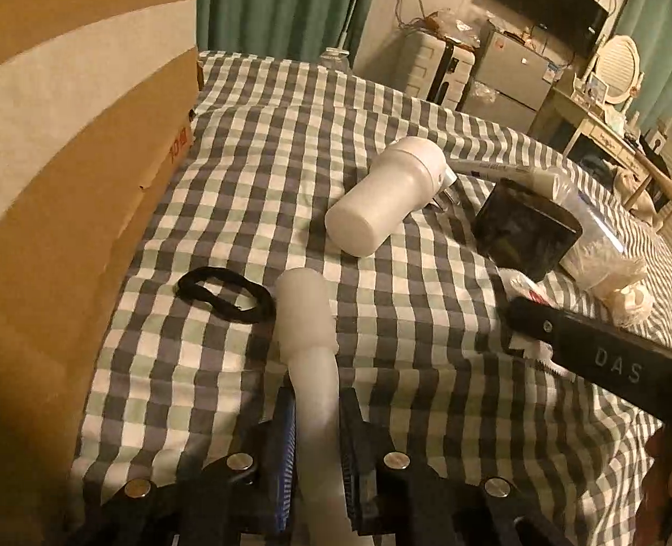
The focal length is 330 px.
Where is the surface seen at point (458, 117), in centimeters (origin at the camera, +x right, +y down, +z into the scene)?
(12.8, -16.5, 30.6)

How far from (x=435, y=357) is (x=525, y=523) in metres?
0.105

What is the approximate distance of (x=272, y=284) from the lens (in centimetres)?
16.0

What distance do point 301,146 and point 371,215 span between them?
96mm

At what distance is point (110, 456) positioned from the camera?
92mm

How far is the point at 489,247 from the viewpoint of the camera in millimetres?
212

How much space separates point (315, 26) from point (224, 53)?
1.598 meters

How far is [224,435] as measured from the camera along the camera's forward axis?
0.111 metres

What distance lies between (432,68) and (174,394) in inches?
61.18

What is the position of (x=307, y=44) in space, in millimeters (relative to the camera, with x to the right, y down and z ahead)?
(-129, -1277, 1526)

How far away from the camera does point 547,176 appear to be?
0.195 m

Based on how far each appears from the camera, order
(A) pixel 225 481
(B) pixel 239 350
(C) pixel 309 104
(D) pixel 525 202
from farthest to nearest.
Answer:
(C) pixel 309 104, (D) pixel 525 202, (B) pixel 239 350, (A) pixel 225 481

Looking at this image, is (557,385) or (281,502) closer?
(281,502)

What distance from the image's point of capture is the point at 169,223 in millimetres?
171

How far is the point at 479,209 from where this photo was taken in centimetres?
24.1

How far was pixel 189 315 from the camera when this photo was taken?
0.139 m

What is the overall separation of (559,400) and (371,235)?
14.9cm

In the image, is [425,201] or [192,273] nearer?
[192,273]

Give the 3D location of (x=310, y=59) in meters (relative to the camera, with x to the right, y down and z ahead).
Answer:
(-0.120, -1.210, 1.593)

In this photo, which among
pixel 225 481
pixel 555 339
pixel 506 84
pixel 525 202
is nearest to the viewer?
pixel 225 481

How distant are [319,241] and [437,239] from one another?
79 mm

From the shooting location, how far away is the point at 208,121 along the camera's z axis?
230 millimetres

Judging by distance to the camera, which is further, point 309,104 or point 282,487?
point 309,104
